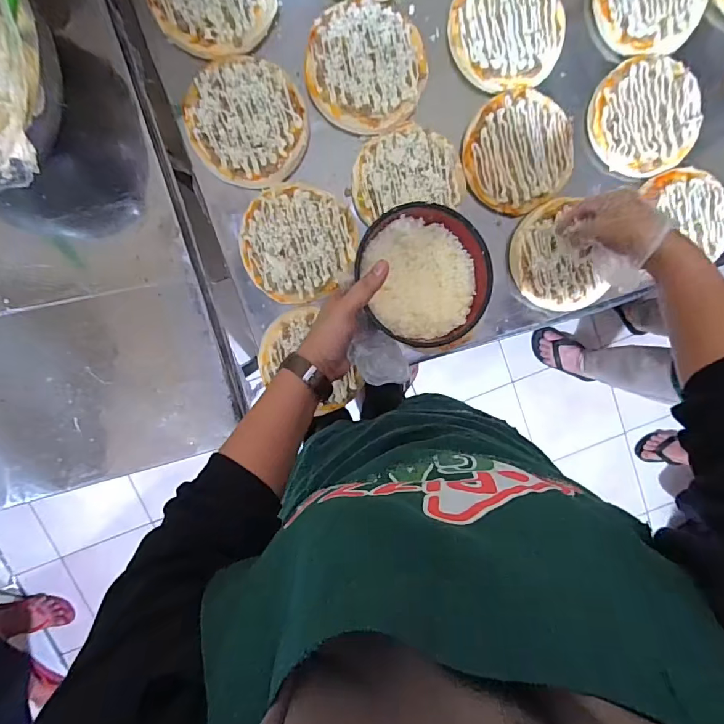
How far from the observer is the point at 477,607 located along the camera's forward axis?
178mm

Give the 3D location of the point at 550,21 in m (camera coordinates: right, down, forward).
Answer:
(0.242, -0.434, 0.563)

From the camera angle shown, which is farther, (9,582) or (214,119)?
(9,582)

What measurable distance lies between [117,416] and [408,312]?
1.404 feet

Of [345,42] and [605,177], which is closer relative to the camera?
[345,42]

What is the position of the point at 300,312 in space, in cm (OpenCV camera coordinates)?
(-8.0, -6.5, 58.5)

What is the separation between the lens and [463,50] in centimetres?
56.8

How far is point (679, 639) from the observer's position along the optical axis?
0.168 metres

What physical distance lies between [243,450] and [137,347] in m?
0.306

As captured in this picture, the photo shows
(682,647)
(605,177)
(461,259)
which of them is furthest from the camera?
(605,177)

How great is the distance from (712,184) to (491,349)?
81.1 cm

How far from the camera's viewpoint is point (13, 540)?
4.643ft

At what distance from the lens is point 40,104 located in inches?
17.85

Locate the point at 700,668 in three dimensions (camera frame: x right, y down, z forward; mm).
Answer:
(128, 115, 156)

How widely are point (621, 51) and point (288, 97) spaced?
44.6cm

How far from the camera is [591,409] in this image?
4.687 ft

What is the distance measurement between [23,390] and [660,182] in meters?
0.917

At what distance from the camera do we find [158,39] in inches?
22.82

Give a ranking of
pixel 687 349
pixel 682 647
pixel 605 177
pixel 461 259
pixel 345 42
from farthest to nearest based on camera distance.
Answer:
pixel 605 177 → pixel 345 42 → pixel 461 259 → pixel 687 349 → pixel 682 647

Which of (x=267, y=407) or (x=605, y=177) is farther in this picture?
(x=605, y=177)

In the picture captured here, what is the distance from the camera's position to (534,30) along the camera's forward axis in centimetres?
56.3

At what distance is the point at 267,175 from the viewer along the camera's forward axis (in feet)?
1.851

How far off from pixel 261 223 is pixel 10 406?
42.9 cm
